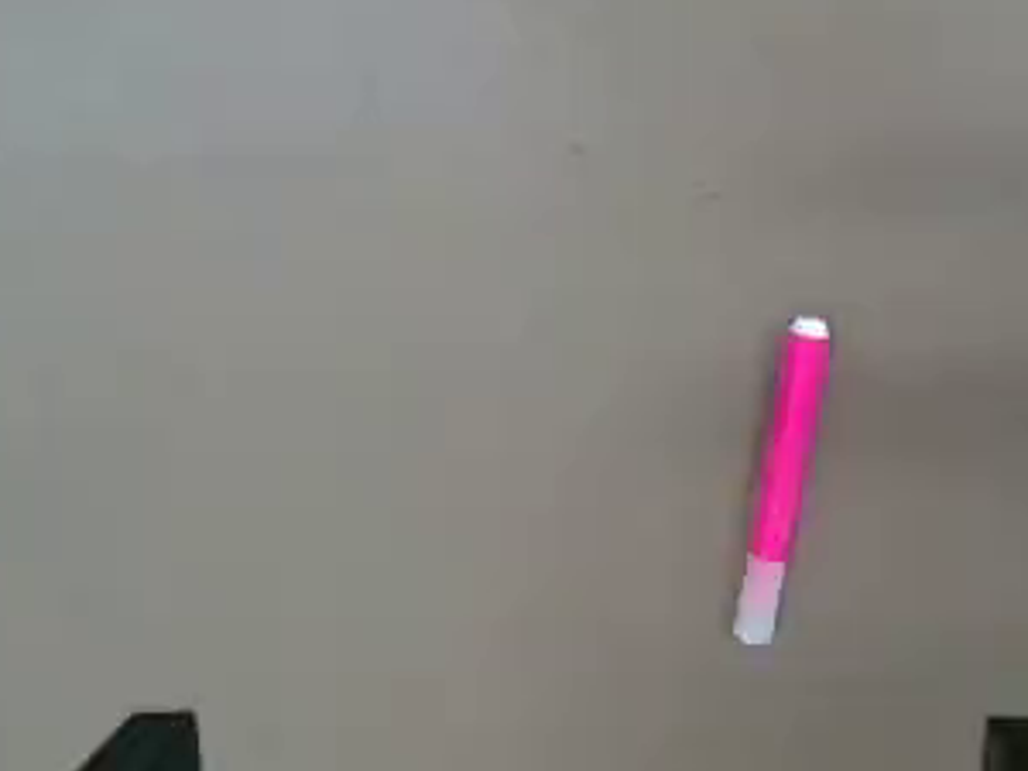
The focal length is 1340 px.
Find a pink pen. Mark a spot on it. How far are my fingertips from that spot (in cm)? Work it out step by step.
Where the fingertips would meet: pixel (600, 738), depth: about 15.6 cm
Pink pen: pixel (776, 481), depth: about 52.1 cm
Ahead = object depth - fingertip depth = 52.1 - 15.6 = 36.5 cm
Right of the fingertips: about 4.9 cm
Down from the fingertips: about 1.8 cm
Total distance = sqrt(ahead^2 + right^2 + down^2) = sqrt(36.5^2 + 4.9^2 + 1.8^2) = 36.9 cm
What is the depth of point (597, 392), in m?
0.53
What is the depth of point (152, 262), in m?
0.52
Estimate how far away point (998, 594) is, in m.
0.54
